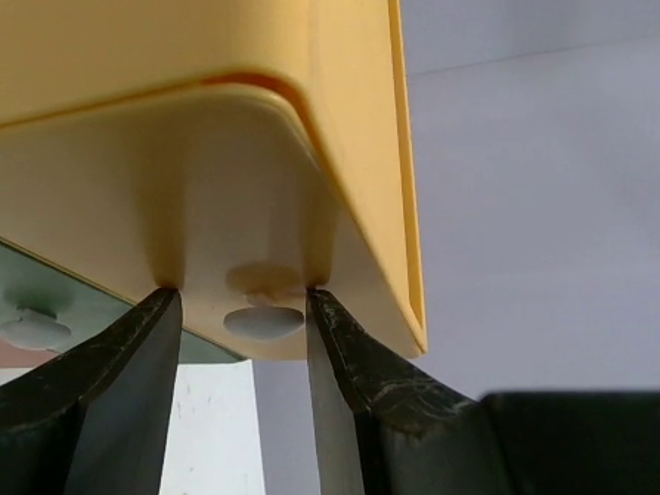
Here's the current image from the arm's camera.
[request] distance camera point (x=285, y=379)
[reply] 72 cm
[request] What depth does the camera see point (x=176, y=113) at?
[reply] 7 cm
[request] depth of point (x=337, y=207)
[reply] 10 cm
